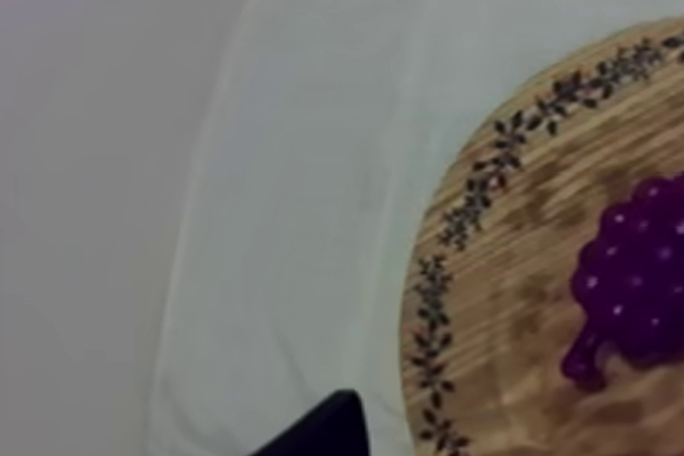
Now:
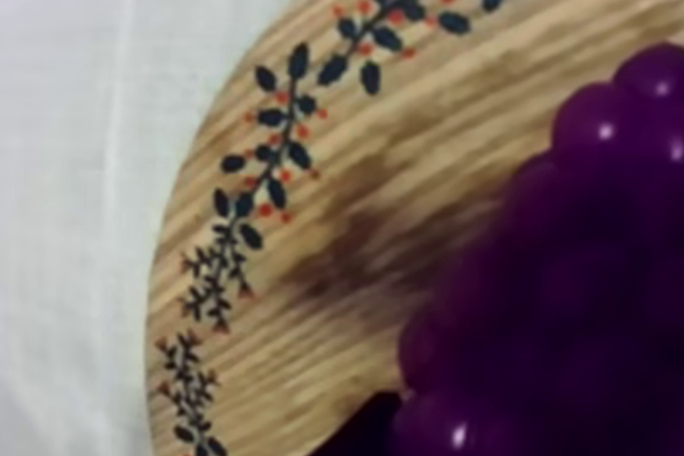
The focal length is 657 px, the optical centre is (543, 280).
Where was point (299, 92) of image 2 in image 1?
[517, 133]
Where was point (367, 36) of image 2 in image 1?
[551, 108]
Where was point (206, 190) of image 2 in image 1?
[463, 179]
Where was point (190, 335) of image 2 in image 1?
[440, 254]
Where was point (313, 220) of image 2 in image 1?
[518, 193]
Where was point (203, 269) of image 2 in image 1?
[455, 219]
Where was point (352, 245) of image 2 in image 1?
[537, 206]
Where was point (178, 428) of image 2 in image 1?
[420, 310]
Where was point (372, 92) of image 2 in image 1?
[552, 133]
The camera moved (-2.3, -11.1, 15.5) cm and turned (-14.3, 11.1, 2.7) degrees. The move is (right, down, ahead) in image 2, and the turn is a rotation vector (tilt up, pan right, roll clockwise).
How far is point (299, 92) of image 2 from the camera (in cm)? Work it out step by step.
Match in image 1: (517, 133)
Lens distortion: too large to triangulate
Depth by eye ≈ 15.1 cm
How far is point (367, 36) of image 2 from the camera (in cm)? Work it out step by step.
Match in image 1: (551, 108)
Lens distortion: too large to triangulate
Depth by eye ≈ 14.6 cm
